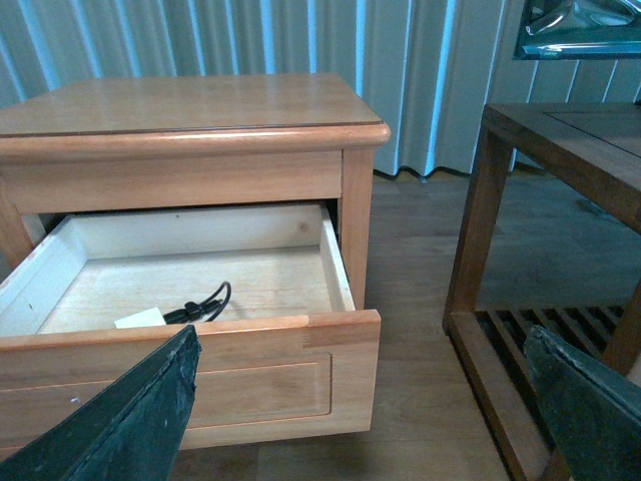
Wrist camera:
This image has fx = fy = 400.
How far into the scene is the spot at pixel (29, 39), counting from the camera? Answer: Approx. 1215 millimeters.
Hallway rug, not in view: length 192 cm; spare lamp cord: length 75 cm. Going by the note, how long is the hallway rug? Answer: 192 cm
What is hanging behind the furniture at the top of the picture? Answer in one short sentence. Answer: It looks like a pale blue curtain with vertical folds.
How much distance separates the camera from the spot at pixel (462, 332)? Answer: Approx. 782 millimeters.
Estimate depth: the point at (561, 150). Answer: Approx. 452 millimeters.
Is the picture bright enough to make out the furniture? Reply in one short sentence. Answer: Yes, the scene is lit well enough to see the furniture clearly.
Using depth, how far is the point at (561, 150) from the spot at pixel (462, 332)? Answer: Approx. 433 millimeters.
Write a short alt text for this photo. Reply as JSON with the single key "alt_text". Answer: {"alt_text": "A wooden cabinet with its drawer pulled open, showing a small black object and a white item inside, with gripper fingers at the lower edges."}
